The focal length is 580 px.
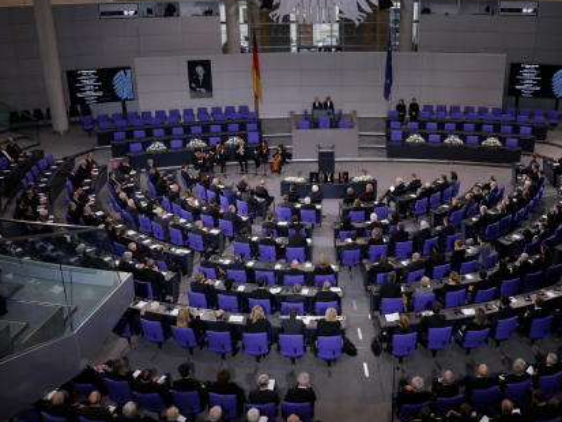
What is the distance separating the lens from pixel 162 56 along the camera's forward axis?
922 inches

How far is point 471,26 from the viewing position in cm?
2356

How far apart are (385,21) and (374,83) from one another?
3.50 metres

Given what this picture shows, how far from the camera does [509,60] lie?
23698mm

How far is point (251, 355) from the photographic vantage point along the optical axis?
11.1 meters

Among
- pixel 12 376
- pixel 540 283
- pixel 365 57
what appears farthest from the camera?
pixel 365 57

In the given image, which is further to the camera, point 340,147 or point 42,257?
point 340,147

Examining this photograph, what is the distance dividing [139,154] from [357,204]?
8448 mm

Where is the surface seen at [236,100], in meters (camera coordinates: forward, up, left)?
(23.84, 4.60, 1.78)

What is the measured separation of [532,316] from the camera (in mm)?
10244

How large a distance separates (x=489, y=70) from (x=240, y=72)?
10103mm

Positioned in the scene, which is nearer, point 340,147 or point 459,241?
point 459,241

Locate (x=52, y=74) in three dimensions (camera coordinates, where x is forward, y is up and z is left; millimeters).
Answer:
(22660, 5277, 8630)

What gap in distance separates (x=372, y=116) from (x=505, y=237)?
11.6 meters

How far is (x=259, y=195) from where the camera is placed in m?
16.3

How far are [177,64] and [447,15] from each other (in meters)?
11.4

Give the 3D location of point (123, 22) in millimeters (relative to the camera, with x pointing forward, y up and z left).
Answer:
(23911, 7758, 6381)

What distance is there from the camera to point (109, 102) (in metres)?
25.0

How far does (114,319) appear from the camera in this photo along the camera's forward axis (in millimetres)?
8741

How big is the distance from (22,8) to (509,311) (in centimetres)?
2174

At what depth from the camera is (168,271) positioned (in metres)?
12.7

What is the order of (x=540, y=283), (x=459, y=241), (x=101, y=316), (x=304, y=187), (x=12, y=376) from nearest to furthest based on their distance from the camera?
(x=12, y=376) → (x=101, y=316) → (x=540, y=283) → (x=459, y=241) → (x=304, y=187)

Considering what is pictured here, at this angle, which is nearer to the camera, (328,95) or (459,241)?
(459,241)
